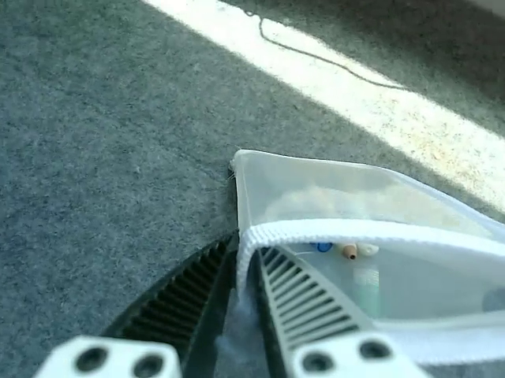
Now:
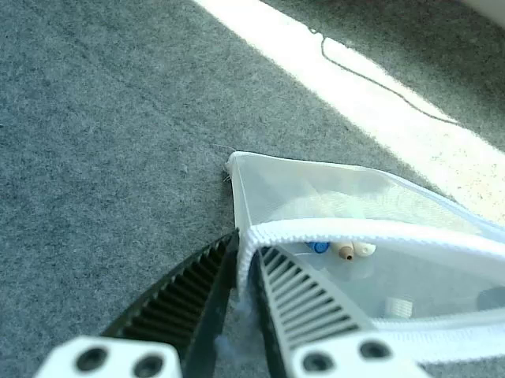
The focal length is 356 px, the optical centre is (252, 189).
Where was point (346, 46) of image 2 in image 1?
[284, 25]
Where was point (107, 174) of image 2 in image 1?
[57, 186]
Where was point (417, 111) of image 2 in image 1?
[362, 81]
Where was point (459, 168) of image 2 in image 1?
[409, 131]
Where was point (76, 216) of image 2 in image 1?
[30, 233]
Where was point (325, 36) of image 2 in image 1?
[262, 17]
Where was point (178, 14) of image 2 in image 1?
[109, 14]
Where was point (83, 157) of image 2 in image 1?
[30, 172]
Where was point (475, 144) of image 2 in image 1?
[422, 105]
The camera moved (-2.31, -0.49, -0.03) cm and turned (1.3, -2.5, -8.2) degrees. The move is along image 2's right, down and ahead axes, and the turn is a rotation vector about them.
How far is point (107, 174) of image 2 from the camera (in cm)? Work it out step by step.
In image 1: (57, 186)
Lens distortion: small
Corrected for the turn = (57, 186) rotated by (-1.3, 2.5, 8.2) degrees = (79, 168)
Parallax in x = 79 - 107 = -28 px
Pixels from centre = 79 - 252 = -173 px
Depth = (focal length · move right - pixels from centre · move ahead) / parallax = (356 · (-2.31) - (-173) · (-0.03)) / (-28) = (-822.36 - 5.19) / (-28) = -827.55 / (-28) = 29.6 cm
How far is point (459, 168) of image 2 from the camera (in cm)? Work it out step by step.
In image 1: (409, 131)
Lens distortion: small
Corrected for the turn = (409, 131) rotated by (-1.3, 2.5, 8.2) degrees = (434, 163)
Parallax in x = 434 - 459 = -25 px
Pixels from centre = 434 - 252 = 182 px
Depth = (focal length · move right - pixels from centre · move ahead) / parallax = (356 · (-2.31) - 182 · (-0.03)) / (-25) = (-822.36 - (-5.46)) / (-25) = -816.9 / (-25) = 32.7 cm
